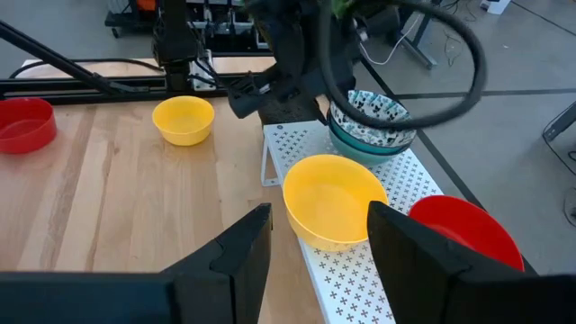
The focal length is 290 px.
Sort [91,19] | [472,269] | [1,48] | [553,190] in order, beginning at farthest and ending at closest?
1. [91,19]
2. [1,48]
3. [553,190]
4. [472,269]

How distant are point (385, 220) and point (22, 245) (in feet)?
1.78

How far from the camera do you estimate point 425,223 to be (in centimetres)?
35.1

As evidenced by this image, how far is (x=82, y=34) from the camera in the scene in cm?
239.2

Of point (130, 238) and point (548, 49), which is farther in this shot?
point (548, 49)

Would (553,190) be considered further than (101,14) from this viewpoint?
No

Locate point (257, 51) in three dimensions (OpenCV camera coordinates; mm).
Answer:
(-260, -918, 2374)

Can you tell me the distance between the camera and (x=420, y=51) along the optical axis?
2849 millimetres

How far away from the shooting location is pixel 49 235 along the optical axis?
434mm

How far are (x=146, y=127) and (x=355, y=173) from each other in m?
0.47

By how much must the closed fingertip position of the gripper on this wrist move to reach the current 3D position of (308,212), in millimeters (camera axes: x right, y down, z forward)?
(12, 40, 242)

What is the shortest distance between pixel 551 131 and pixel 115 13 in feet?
11.85

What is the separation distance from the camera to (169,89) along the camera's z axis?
67.4 cm

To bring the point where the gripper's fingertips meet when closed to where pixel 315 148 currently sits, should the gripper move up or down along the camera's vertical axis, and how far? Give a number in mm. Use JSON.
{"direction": "up", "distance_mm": 43}

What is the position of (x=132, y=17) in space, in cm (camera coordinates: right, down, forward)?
(-131.8, -123.2, 242.4)

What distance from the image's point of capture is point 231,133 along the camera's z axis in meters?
0.64

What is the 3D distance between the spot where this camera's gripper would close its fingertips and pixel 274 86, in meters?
0.21

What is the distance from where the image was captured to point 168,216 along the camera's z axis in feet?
1.58

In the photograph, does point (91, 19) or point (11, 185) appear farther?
point (91, 19)

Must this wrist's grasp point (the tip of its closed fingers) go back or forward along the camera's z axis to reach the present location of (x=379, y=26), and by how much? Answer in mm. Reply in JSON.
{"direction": "forward", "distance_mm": 162}

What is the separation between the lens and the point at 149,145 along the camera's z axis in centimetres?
58.2

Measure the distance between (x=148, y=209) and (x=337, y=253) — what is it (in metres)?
0.33

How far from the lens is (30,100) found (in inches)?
21.93

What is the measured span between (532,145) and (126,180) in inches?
104.13

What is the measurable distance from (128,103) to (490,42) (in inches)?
160.46

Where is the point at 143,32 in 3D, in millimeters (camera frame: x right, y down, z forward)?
(-1278, -1149, 2528)

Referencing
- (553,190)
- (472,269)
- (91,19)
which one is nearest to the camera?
(472,269)
